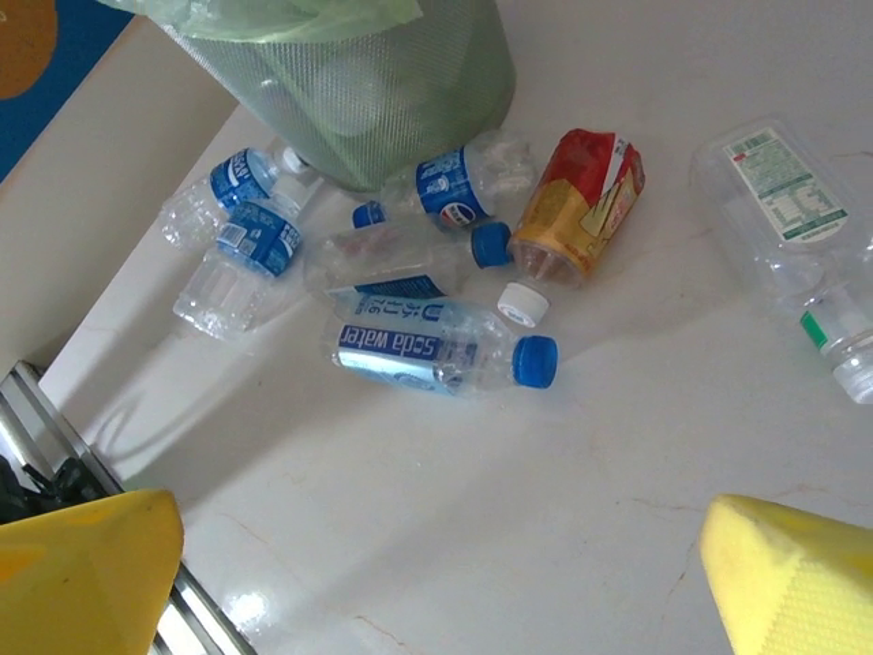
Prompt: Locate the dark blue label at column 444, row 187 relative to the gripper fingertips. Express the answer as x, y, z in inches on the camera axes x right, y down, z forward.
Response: (0.2, -5.4, 11.8)

